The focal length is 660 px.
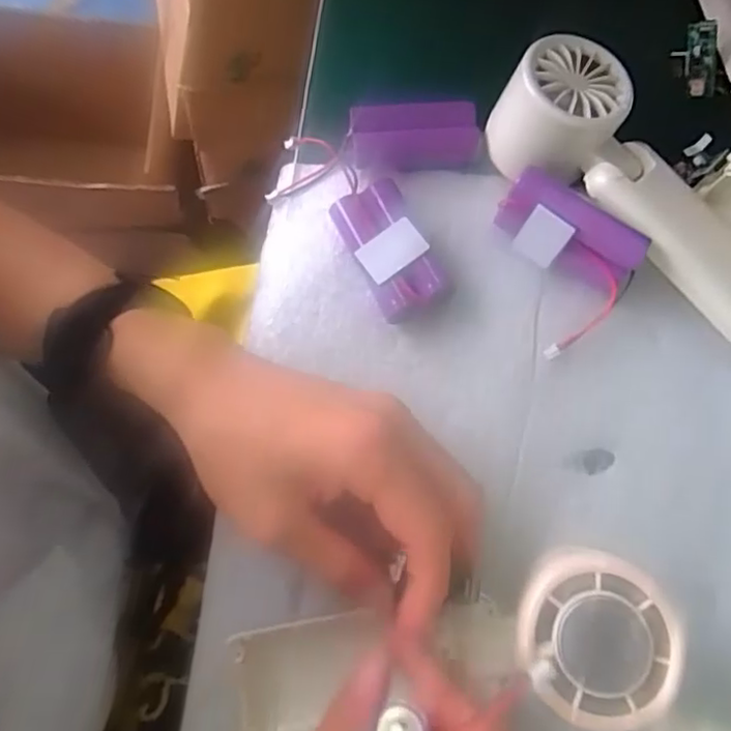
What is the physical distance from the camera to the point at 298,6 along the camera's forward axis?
553mm

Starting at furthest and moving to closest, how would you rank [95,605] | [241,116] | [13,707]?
[241,116] > [95,605] > [13,707]

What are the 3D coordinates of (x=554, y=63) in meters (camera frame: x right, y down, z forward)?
(0.086, -0.137, 0.284)

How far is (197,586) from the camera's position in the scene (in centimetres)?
39.3

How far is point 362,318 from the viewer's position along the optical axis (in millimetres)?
315

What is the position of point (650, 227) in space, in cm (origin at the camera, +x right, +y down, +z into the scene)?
(13.0, -6.3, 28.8)

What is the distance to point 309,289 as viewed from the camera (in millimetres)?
321

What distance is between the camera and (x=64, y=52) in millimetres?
874

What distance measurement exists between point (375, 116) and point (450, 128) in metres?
0.040

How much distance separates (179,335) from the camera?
0.899 ft

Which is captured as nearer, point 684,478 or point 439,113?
point 684,478

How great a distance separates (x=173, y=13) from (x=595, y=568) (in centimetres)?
64.9

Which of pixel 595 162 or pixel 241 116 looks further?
pixel 241 116

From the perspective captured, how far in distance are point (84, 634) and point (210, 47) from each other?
505mm

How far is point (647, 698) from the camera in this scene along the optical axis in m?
0.226

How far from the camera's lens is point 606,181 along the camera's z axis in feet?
0.957

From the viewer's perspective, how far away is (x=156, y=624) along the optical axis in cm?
38.5

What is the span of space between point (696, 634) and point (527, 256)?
177 millimetres

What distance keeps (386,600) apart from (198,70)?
546mm

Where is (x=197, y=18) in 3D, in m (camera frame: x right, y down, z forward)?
(-0.151, -0.313, 0.571)

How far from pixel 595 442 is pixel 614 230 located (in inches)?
3.79

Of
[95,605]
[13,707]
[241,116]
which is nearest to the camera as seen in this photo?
[13,707]
